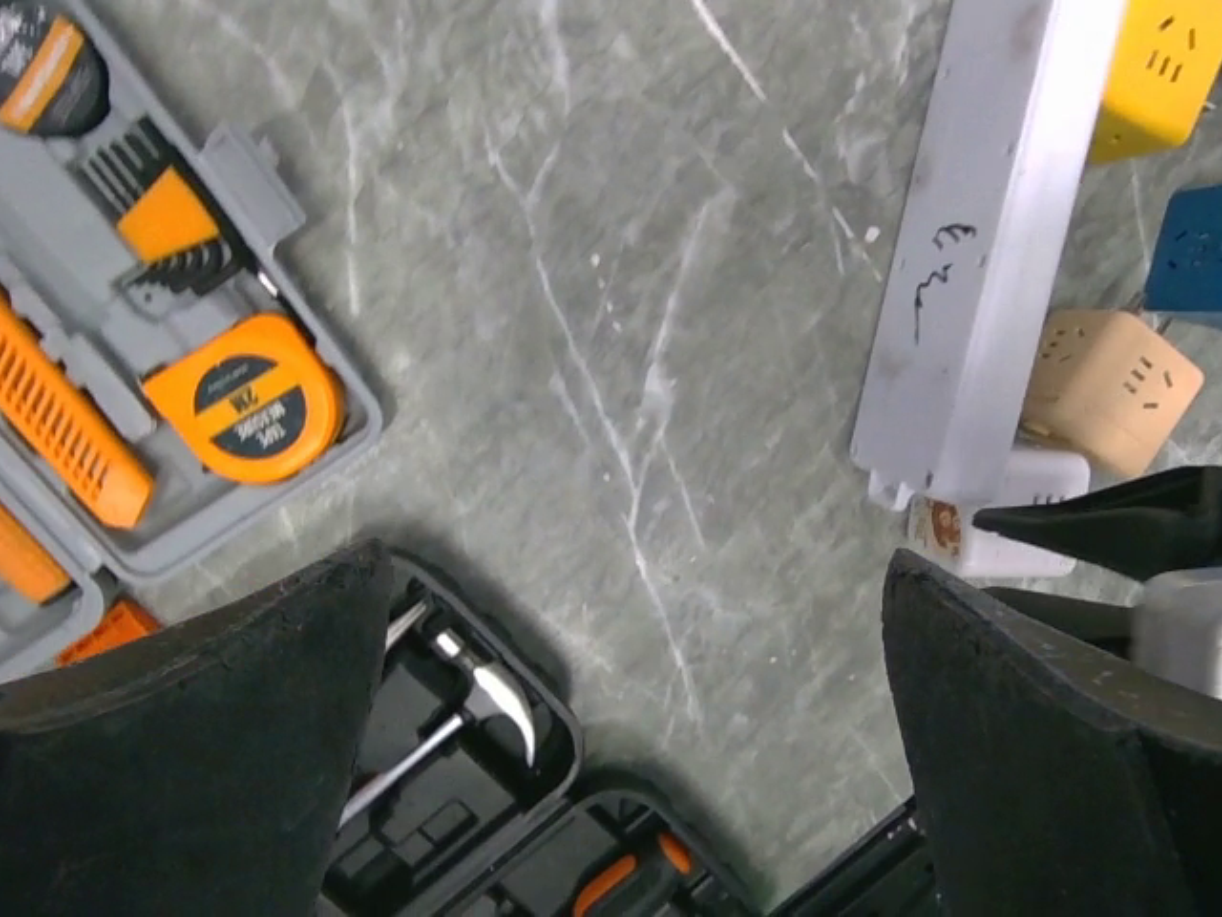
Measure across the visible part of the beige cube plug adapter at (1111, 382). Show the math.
Actual span: about 6.2 cm
Edge pixels: (1082, 452), (1140, 317)
Apparent span = sqrt((1140 - 1082)^2 + (452 - 317)^2) = 147 px
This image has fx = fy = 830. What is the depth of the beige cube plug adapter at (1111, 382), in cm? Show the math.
Depth = focal length * actual span / apparent span = 830 * 6.2 / 147 = 35.0 cm
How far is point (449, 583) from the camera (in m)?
0.350
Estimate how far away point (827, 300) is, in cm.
37.9
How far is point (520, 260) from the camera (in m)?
0.348
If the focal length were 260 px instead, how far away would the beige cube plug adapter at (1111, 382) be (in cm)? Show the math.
Depth = focal length * actual span / apparent span = 260 * 6.2 / 147 = 11.0 cm
